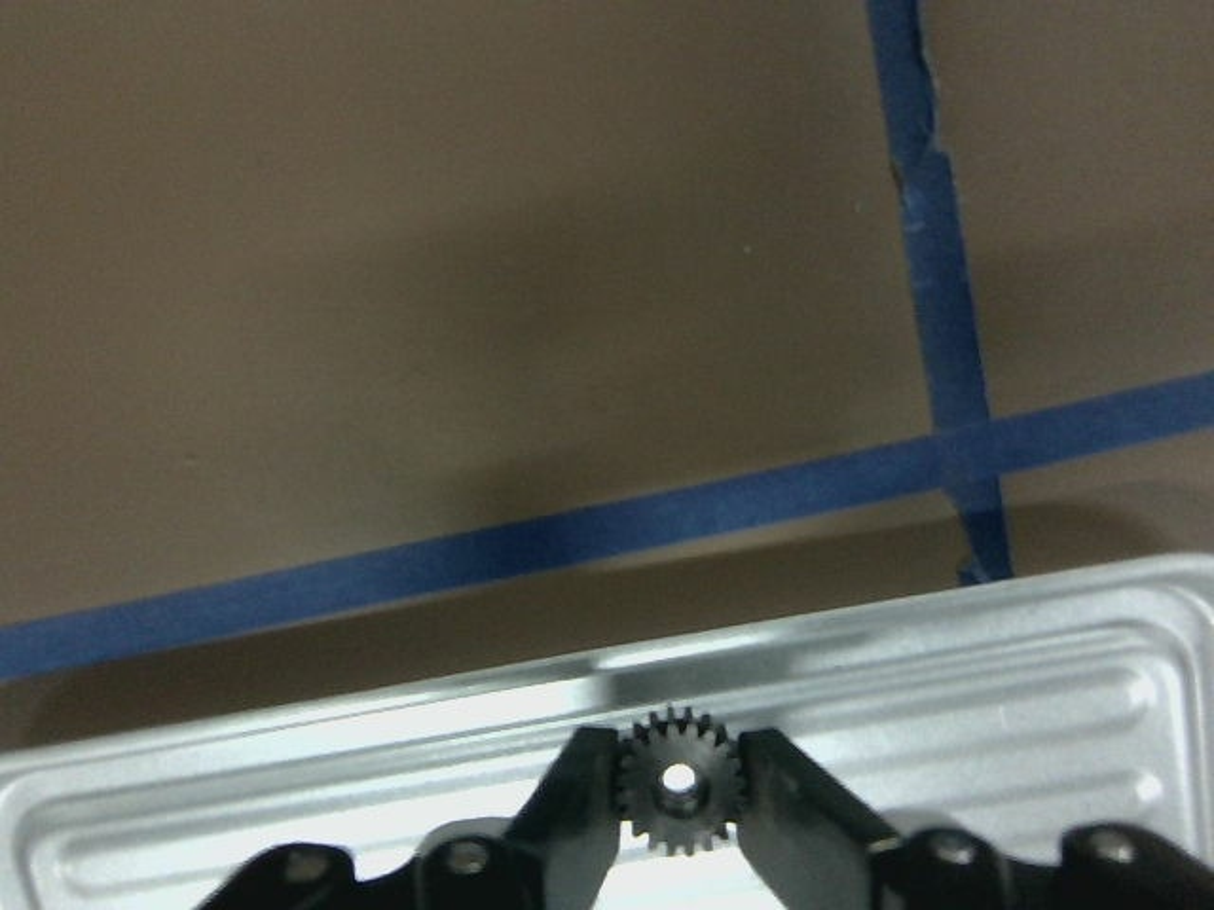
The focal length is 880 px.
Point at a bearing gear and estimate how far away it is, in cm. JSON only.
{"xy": [680, 768], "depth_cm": 14.5}
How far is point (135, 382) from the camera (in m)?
0.159
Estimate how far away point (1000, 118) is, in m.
0.148
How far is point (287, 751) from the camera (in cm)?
16.5
